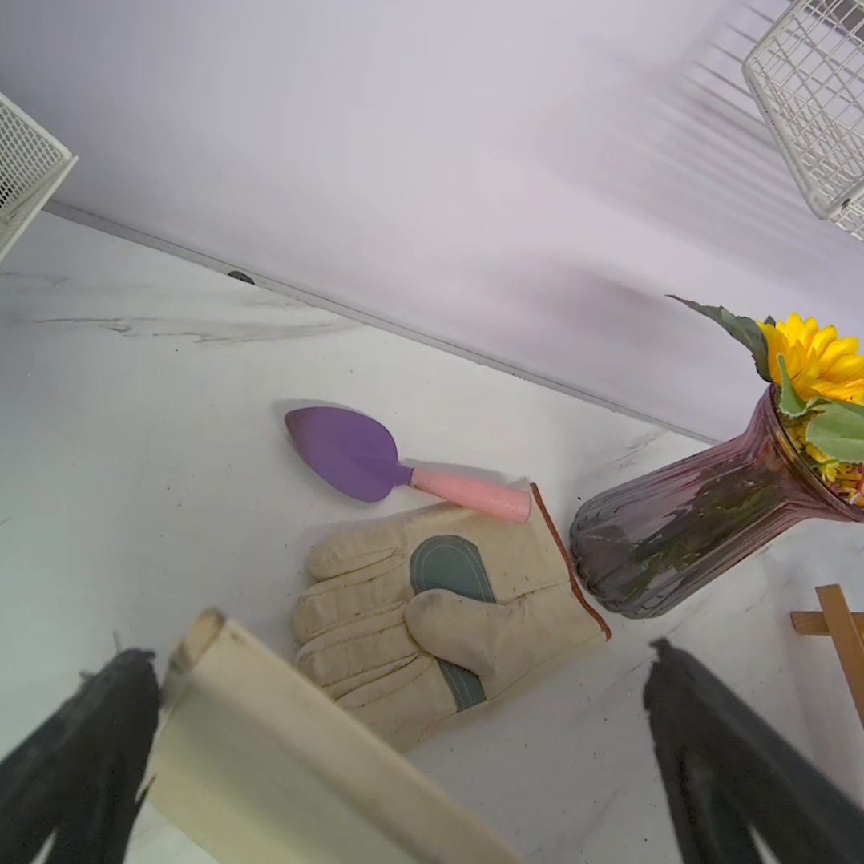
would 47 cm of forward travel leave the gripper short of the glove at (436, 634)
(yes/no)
No.

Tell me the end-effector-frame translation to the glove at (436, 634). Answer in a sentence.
It's 17 mm to the right, 230 mm down and 196 mm forward in the gripper's frame.

